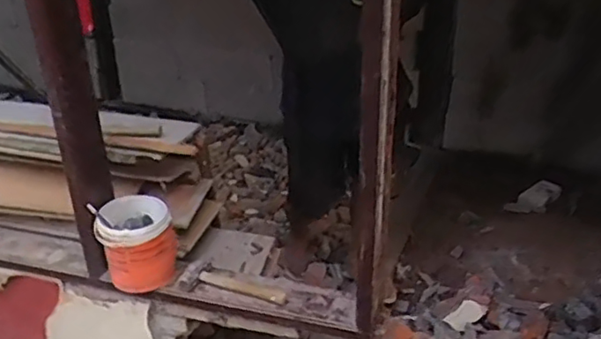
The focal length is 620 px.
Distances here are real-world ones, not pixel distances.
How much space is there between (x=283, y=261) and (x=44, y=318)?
0.99 metres

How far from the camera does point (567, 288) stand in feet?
7.48

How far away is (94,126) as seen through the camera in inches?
63.08

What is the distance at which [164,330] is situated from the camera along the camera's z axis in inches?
69.07

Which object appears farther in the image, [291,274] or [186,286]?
[291,274]

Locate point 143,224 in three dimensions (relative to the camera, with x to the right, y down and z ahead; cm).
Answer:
(-43.1, 15.1, 170.1)

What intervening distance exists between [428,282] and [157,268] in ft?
4.06

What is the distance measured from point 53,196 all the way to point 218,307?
0.64 m

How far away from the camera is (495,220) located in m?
2.77

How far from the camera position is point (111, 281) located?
167.9 centimetres

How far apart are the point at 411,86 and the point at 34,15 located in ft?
5.36

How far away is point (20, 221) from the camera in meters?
1.89

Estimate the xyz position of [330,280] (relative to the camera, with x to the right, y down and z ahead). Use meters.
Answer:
(0.118, 0.430, 2.415)

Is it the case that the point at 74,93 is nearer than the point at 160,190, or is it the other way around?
the point at 74,93

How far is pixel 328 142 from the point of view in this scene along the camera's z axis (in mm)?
1987

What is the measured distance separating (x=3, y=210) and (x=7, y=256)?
0.460 feet

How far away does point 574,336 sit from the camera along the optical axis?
195.0 cm

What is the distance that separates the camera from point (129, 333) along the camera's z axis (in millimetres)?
1781

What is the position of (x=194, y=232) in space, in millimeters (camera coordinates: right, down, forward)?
(-321, 190, 1878)

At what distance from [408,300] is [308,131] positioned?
83.0 cm

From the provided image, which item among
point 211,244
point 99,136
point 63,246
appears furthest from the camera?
point 211,244

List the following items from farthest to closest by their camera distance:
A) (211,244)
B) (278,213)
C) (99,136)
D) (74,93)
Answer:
(278,213)
(211,244)
(99,136)
(74,93)

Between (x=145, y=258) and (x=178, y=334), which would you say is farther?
(x=178, y=334)
